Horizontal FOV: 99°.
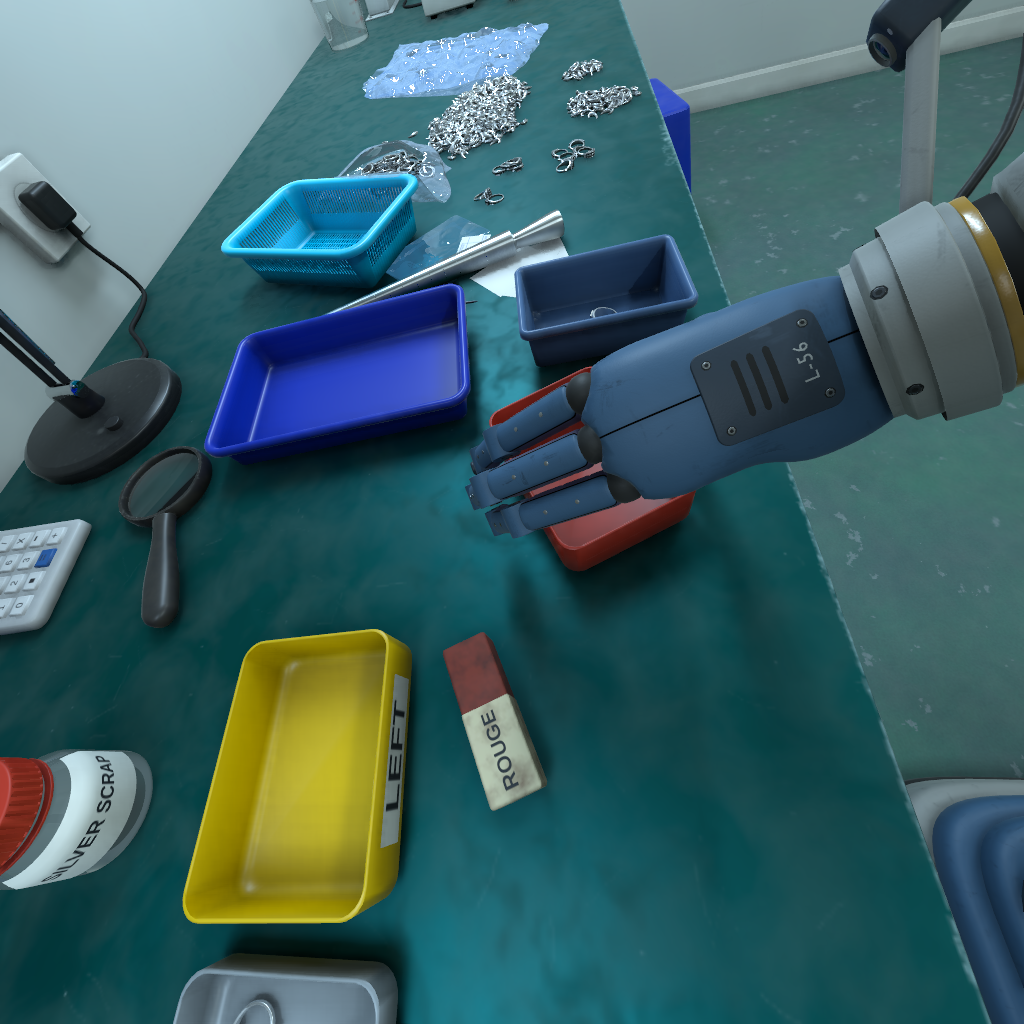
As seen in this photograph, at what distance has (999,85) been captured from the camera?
173.7cm

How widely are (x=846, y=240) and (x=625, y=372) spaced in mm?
1912

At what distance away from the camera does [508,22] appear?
3.032 ft

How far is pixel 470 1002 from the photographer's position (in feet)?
0.66

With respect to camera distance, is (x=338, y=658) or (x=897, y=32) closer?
(x=897, y=32)

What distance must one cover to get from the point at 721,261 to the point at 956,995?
1.84 metres

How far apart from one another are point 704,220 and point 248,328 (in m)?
1.81

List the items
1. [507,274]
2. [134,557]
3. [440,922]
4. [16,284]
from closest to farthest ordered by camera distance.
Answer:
[440,922] → [134,557] → [507,274] → [16,284]

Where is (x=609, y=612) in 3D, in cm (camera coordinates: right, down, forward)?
(6.1, 6.3, 27.4)

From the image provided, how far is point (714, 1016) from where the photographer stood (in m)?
0.18

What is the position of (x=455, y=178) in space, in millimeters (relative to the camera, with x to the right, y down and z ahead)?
(-80, -470, 614)

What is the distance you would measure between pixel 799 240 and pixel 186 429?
1.92 metres

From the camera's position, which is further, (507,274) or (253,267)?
(253,267)

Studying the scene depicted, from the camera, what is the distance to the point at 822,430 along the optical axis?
0.484 ft

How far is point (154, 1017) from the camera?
8.66 inches

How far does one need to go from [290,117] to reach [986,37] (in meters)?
2.96

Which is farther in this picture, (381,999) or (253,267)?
(253,267)

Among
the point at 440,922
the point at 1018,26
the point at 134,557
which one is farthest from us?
the point at 1018,26

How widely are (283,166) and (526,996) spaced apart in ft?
3.57

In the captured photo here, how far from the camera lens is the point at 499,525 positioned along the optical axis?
0.23 meters

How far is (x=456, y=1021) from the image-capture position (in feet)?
0.65

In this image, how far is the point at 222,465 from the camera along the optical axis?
414 mm

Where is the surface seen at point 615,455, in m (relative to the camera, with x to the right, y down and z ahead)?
(0.040, -0.022, 0.169)
